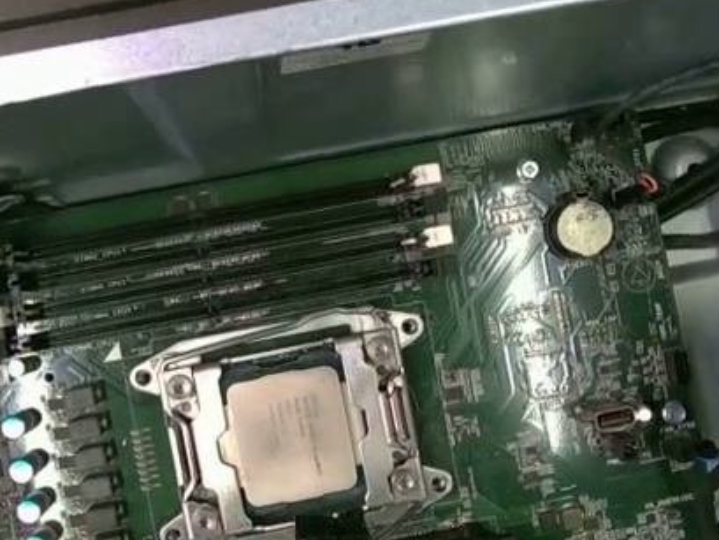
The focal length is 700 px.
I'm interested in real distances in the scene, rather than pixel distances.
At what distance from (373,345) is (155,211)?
0.089 meters

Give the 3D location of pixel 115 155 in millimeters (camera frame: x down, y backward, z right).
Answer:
(-31, -187, -67)

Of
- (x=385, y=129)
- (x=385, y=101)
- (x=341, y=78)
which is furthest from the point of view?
(x=385, y=129)

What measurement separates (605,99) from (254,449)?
6.67 inches

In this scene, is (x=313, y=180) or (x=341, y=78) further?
(x=313, y=180)

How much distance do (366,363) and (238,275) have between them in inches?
2.12

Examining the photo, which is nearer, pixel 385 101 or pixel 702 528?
pixel 385 101

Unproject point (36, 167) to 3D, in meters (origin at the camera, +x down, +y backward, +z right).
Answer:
(-0.028, -0.185, -0.089)

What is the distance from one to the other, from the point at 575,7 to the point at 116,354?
18.9 cm

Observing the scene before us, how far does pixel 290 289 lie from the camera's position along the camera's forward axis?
0.244 m

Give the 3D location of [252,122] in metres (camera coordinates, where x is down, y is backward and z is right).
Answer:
(-0.039, -0.182, -0.028)

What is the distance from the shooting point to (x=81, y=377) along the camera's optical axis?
0.771 feet

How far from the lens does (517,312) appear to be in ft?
0.840

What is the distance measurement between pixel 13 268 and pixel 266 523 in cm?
12.2

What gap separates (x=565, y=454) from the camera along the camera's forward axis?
10.13 inches

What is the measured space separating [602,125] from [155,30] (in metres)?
0.192

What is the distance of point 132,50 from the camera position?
0.094 m

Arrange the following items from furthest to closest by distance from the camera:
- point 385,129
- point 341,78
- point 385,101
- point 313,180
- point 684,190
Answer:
point 684,190
point 313,180
point 385,129
point 385,101
point 341,78

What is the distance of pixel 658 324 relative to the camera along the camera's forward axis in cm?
26.3

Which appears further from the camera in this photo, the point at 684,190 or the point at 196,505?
the point at 684,190

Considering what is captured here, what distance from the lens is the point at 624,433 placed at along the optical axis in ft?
0.849

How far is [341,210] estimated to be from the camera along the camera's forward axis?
24.6 centimetres

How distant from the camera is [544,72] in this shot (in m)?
0.193
